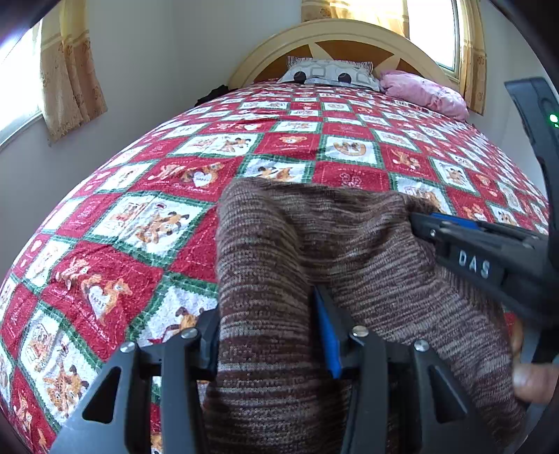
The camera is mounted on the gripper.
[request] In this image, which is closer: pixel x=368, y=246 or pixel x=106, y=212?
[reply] The nearer one is pixel x=368, y=246.
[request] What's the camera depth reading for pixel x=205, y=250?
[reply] 16.8 centimetres or so.
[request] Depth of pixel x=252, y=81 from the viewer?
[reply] Estimated at 130.8 centimetres.
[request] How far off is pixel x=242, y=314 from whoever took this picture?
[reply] Somewhere near 7.6 centimetres.
